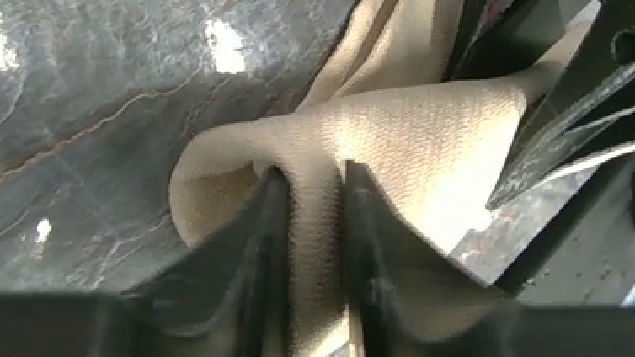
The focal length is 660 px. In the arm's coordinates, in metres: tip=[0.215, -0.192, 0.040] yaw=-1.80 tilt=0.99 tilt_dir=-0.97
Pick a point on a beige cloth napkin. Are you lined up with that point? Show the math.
Beige cloth napkin: at (433, 140)
Going straight down, the gripper lands at: (317, 179)
Error right in the image ≈ 0.040 m
Error up in the image ≈ 0.001 m
Image right, in the arm's axes = (cos(yaw), sin(yaw)) = (cos(-1.80), sin(-1.80)) = (-0.227, -0.974)
Image up, in the arm's axes = (-sin(yaw), cos(yaw)) = (0.974, -0.227)
Move = error right × image right + error up × image up = 0.040 × (-0.227, -0.974) + 0.001 × (0.974, -0.227) = (-0.008, -0.039) m
New position = tip + move = (0.215, -0.192) + (-0.008, -0.039) = (0.207, -0.231) m
Length of the move = √((-0.008)² + (-0.039)²) = 0.040 m
Lined up (within 0.02 m)? 0.040 ≥ 0.02, so no
